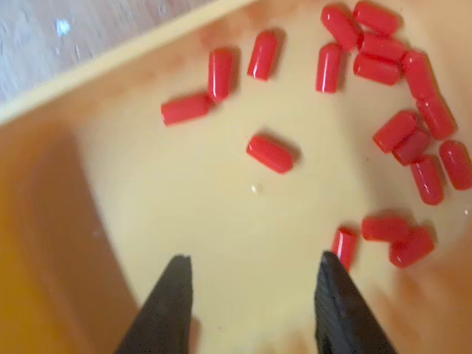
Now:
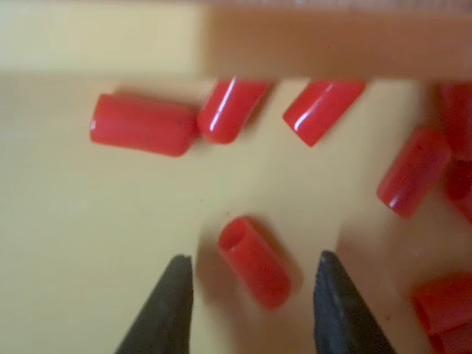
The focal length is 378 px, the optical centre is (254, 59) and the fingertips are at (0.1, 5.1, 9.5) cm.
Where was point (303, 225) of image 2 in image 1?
[289, 125]
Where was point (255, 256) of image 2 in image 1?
[268, 151]
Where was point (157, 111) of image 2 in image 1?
[189, 100]
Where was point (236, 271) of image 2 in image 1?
[260, 163]
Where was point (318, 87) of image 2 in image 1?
[257, 47]
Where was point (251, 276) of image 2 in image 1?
[269, 161]
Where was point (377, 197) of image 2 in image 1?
[319, 91]
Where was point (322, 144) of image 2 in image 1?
[274, 78]
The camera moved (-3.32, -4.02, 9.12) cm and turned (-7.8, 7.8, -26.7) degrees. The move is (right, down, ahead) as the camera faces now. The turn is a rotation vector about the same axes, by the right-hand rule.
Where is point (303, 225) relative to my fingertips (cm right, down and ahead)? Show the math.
Same point in image 1: (289, 125)
Lens distortion: small
With the camera's turn undone = (289, 125) rotated by (7.8, -7.8, 26.7) degrees = (218, 71)
Shift in y = 71 - 225 = -154 px
Pixels from centre = 71 - 59 = 12 px
Depth = (focal length × move down - pixels from centre × move ahead) / shift = (378 × (-4.02) - 12 × 9.12) / (-154) = (-1519.56 - 109.44) / (-154) = -1629 / (-154) = 10.6 cm
Right of the camera ≈ 1.4 cm
Down from the camera ≈ 4.4 cm
From the fingertips = (right, down, depth) - fingertips = (1.4, 4.4, 10.6) - (0.1, 5.1, 9.5) = (1.3, -0.7, 1.1) cm
Between the fingers? maybe
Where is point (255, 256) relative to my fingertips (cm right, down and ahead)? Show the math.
Same point in image 1: (268, 151)
Lens distortion: small
With the camera's turn undone = (268, 151) rotated by (7.8, -7.8, 26.7) degrees = (188, 85)
Shift in y = 85 - 256 = -171 px
Pixels from centre = 85 - 59 = 26 px
Depth = (focal length × move down - pixels from centre × move ahead) / shift = (378 × (-4.02) - 26 × 9.12) / (-171) = (-1519.56 - 237.12) / (-171) = -1756.68 / (-171) = 10.3 cm
Right of the camera ≈ 0.0 cm
Down from the camera ≈ 5.0 cm
From the fingertips = (right, down, depth) - fingertips = (0.0, 5.0, 10.3) - (0.1, 5.1, 9.5) = (-0.1, -0.1, 0.8) cm
Between the fingers? maybe
